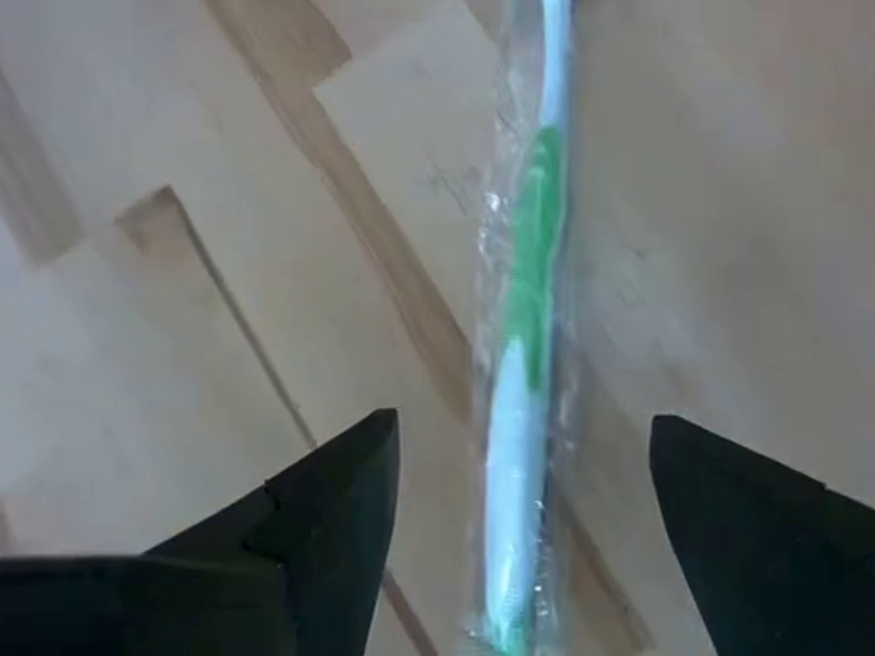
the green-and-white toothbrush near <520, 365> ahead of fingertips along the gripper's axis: 3 centimetres
